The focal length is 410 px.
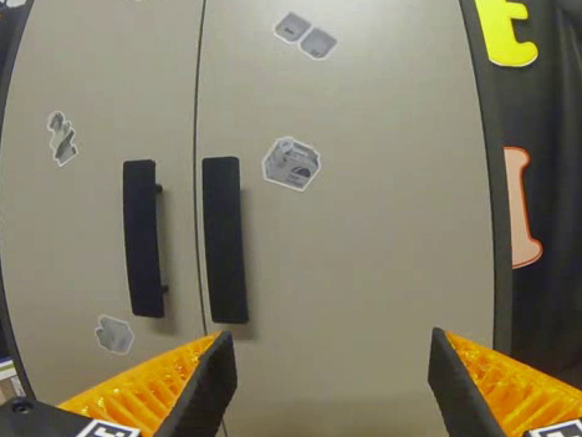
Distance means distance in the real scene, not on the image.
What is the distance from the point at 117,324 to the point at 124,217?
12.7 centimetres

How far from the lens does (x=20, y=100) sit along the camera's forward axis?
364 mm

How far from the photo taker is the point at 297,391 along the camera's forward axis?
0.326m

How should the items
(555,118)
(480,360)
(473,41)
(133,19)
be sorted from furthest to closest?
(555,118), (133,19), (473,41), (480,360)

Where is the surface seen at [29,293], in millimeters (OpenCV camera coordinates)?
(-291, 103, 363)

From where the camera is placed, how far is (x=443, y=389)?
12.4 cm

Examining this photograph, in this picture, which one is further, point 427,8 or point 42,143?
point 42,143

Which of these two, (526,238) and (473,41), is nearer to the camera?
(473,41)

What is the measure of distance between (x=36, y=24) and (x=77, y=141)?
0.210 metres

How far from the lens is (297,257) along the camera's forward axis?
32.5 centimetres

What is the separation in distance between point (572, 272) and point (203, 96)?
898mm

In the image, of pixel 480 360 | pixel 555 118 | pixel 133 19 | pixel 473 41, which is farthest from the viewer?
pixel 555 118

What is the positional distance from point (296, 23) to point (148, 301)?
308 millimetres

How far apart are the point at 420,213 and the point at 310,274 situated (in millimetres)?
107

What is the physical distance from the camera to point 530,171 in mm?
841

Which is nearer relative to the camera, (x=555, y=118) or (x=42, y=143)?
(x=42, y=143)

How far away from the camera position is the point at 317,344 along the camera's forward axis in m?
0.323

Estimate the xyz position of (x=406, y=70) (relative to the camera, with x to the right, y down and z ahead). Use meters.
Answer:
(0.099, -0.145, 0.310)

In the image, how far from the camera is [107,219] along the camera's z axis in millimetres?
347

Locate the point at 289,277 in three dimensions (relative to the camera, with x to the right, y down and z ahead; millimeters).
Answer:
(-2, 55, 326)

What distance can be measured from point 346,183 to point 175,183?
0.486 ft

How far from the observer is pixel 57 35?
0.359 meters

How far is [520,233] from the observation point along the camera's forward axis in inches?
33.29
